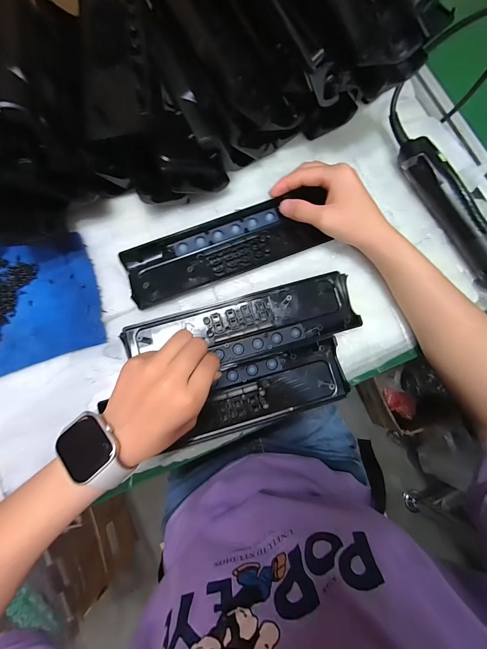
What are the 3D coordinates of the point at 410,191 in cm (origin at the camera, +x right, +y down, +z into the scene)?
(20.3, -16.1, 35.0)

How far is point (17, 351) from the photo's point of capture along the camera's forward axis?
30.4 centimetres

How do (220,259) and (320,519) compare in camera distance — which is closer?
(320,519)

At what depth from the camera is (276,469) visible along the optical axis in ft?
1.327

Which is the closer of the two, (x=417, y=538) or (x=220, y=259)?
(x=220, y=259)

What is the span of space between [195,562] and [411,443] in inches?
40.17

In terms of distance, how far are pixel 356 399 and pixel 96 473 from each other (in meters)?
1.029

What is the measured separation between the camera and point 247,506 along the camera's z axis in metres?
0.337

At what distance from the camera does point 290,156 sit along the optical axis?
36.6 cm

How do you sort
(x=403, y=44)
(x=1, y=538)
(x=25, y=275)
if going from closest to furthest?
1. (x=1, y=538)
2. (x=403, y=44)
3. (x=25, y=275)

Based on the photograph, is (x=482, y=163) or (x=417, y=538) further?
(x=417, y=538)

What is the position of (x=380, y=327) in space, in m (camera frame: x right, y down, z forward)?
(0.155, 0.004, 0.327)

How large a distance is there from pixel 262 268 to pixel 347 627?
11.78 inches

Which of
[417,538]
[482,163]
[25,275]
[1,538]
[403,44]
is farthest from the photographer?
[417,538]

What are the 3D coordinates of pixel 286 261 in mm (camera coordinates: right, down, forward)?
(51, -74, 338)

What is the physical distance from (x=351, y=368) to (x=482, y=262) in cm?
18.6

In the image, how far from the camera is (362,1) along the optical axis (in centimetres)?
25.6

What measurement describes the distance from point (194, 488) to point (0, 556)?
26.4 cm

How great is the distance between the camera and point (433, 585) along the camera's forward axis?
7.66 inches

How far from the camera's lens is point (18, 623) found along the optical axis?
52.7cm

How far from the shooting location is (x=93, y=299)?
32.4 cm

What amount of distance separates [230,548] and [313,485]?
0.509ft

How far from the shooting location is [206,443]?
30.4 centimetres
